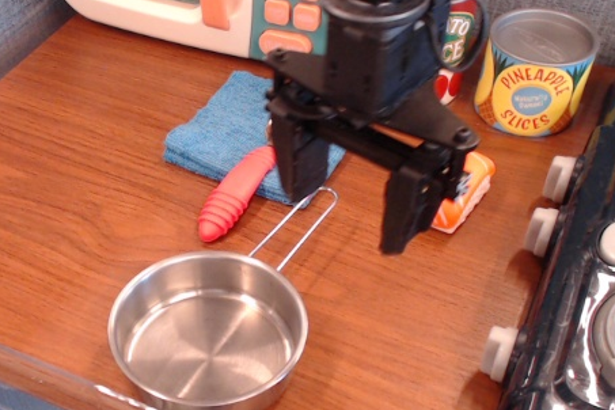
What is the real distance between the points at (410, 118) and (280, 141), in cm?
6.6
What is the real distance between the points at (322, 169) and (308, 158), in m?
0.02
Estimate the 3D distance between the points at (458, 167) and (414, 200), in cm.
2.1
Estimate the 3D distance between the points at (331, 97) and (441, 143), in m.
0.05
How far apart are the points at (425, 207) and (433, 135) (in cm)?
3.3
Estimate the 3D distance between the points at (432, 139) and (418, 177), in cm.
1.6
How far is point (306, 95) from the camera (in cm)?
35.9
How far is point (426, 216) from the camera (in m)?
0.36
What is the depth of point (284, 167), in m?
0.38
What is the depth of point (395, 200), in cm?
33.7
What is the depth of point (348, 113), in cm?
32.9
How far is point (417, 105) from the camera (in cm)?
32.9
